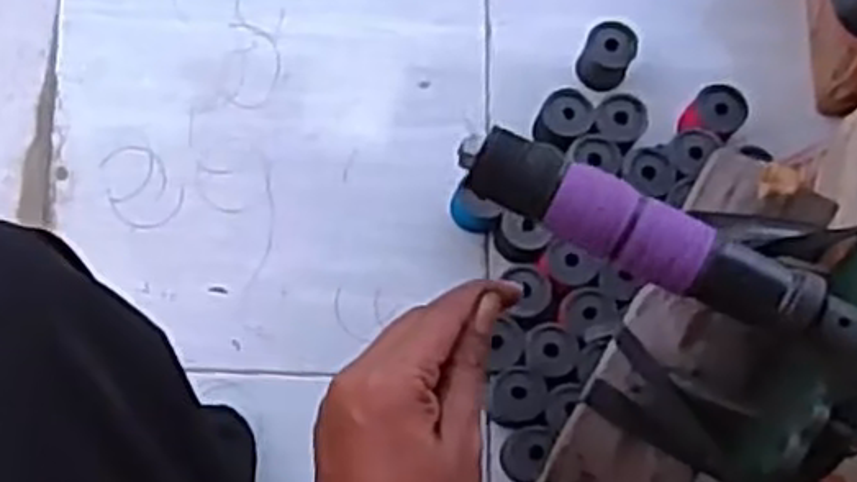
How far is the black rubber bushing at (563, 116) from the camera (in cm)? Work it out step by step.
Endpoints: (582, 91), (550, 145)
True size: about 5.5 cm
Apparent size = sqrt((582 - 550)^2 + (145 - 91)^2) = 63 px
Focal length: about 1100 px
Depth = focal length * true size / apparent size = 1100 * 5.5 / 63 = 96.0 cm
